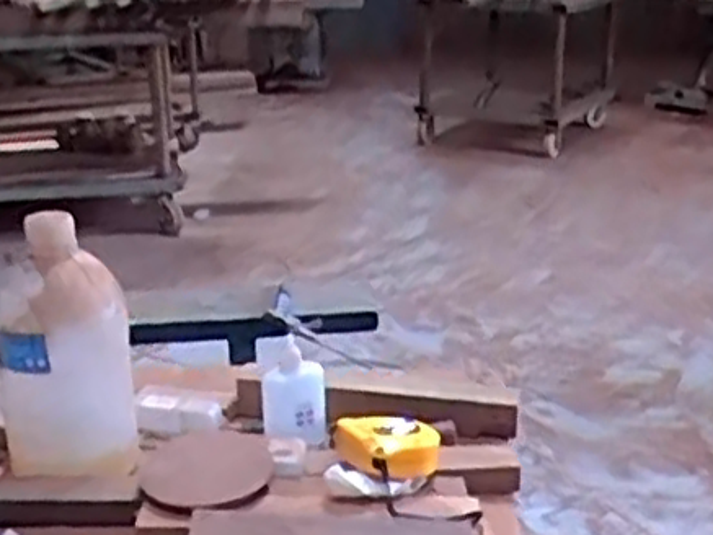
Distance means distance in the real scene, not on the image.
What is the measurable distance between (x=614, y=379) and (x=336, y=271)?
94.0 cm

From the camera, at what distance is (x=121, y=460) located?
31.01 inches

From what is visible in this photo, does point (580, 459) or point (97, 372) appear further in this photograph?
point (580, 459)

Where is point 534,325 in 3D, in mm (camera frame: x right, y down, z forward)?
(480, 157, 2715)

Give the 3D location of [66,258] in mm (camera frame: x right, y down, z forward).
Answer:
(-206, -6, 722)

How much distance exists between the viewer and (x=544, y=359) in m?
2.51

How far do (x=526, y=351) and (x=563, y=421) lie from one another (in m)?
0.41

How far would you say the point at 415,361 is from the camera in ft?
8.07

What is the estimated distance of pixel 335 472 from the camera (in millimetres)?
706

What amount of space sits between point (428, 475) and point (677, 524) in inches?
51.15

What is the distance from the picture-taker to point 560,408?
2.24 meters

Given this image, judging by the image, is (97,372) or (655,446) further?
(655,446)

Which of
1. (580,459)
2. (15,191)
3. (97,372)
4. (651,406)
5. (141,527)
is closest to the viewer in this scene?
(141,527)

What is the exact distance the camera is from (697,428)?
7.090ft

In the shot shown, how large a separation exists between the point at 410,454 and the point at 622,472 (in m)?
1.40

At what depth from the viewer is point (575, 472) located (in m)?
1.98

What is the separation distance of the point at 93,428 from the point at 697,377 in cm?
187.2

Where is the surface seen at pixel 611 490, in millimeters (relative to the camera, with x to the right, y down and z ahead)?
(495, 433, 1952)

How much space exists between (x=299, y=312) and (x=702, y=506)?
0.91 m

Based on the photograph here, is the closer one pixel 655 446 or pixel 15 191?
pixel 655 446

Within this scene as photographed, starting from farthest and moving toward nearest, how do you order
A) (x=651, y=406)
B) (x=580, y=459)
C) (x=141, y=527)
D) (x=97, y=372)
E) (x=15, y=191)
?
(x=15, y=191) → (x=651, y=406) → (x=580, y=459) → (x=97, y=372) → (x=141, y=527)

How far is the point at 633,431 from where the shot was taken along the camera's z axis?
215.1 centimetres

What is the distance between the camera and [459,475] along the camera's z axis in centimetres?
74.3
